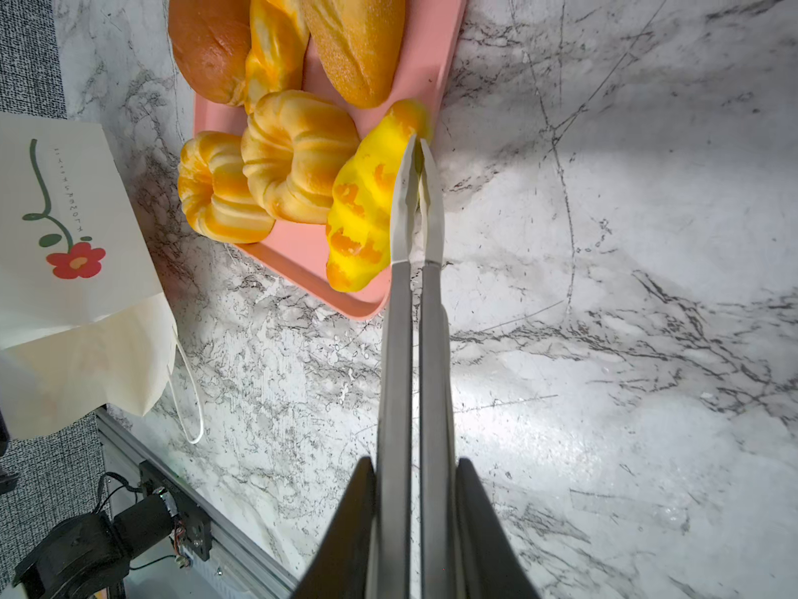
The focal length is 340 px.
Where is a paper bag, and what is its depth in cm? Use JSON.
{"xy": [63, 313], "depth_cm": 27.7}
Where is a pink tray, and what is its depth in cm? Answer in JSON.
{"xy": [292, 252], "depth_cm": 30.5}
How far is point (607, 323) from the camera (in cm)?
18.4
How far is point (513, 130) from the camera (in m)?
0.195
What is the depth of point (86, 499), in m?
0.686
